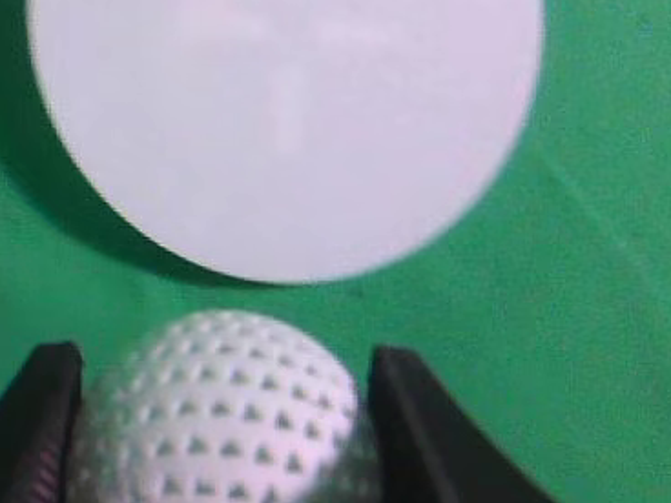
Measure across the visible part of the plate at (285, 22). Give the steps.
Real size ≈ 12.3 cm
Edges: (28, 30), (542, 30)
Size in the image = 542 - 28 = 514 px
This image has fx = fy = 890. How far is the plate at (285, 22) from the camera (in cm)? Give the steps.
Depth = focal length * real size / size in the image = 890 * 12.3 / 514 = 21.3 cm
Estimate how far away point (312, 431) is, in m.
0.10
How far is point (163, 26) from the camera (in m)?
0.22
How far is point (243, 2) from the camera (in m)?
0.21
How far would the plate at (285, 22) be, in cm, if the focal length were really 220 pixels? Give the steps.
Depth = focal length * real size / size in the image = 220 * 12.3 / 514 = 5.3 cm
